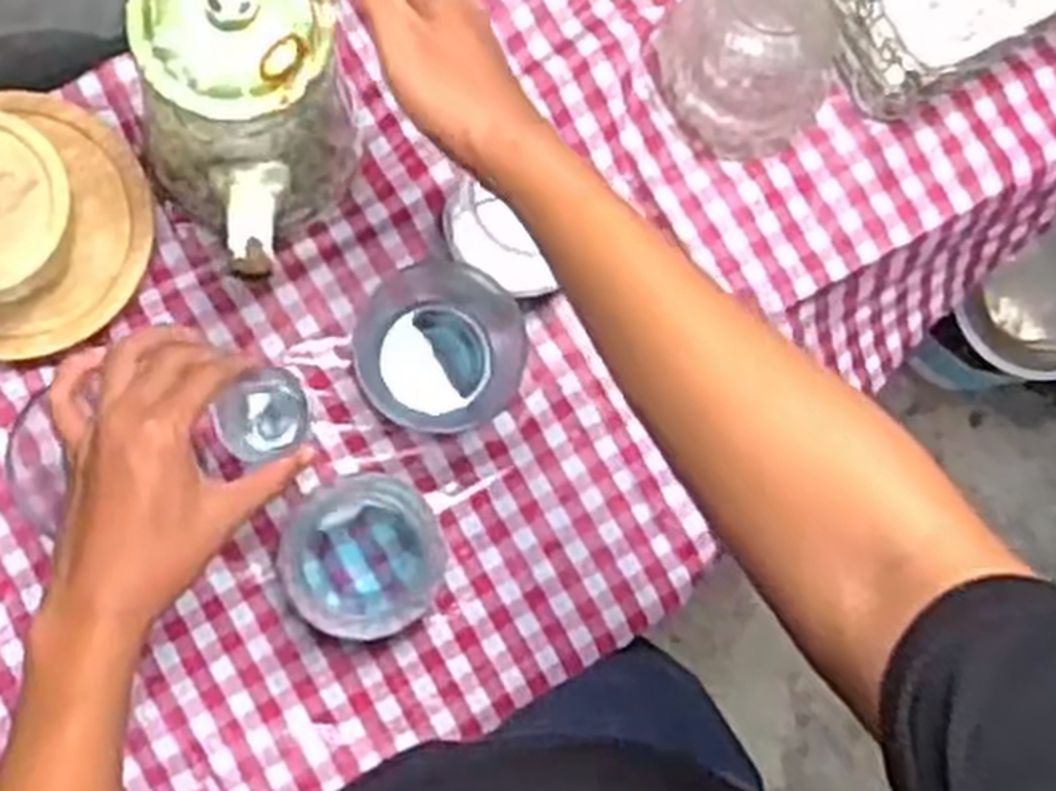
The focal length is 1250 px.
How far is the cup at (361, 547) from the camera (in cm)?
73.0
